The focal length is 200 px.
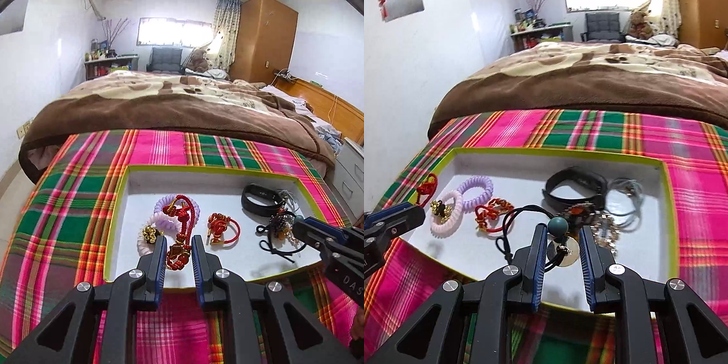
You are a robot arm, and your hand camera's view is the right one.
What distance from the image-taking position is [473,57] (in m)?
1.65

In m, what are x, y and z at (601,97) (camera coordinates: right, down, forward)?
(0.174, -0.271, 0.581)

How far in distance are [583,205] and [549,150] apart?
8.6 cm

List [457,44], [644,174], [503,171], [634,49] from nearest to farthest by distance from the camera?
[644,174], [503,171], [634,49], [457,44]

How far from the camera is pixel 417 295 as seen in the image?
0.15m

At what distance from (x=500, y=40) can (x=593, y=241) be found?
103.36 inches

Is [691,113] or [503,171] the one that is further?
[691,113]

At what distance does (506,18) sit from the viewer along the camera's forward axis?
190.3 centimetres

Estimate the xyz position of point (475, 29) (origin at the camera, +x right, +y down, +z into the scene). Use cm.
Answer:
(-78.0, -159.3, 154.2)

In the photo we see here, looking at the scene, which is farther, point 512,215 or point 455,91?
point 455,91

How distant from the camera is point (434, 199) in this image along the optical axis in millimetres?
245

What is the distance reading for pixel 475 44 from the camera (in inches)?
63.75

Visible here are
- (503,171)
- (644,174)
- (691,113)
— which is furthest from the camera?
(691,113)

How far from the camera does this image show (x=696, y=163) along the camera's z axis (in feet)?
0.68

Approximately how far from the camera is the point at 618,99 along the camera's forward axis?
1.844 ft

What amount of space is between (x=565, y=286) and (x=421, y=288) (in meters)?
0.15

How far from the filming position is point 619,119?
1.002ft

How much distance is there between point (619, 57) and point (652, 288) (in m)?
1.07

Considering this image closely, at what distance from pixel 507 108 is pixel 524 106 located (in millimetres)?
65

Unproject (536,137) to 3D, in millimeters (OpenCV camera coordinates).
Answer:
(-16, -70, 307)

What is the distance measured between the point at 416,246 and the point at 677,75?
0.99 metres

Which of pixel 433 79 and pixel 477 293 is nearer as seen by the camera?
pixel 477 293

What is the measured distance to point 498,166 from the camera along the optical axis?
0.26 metres
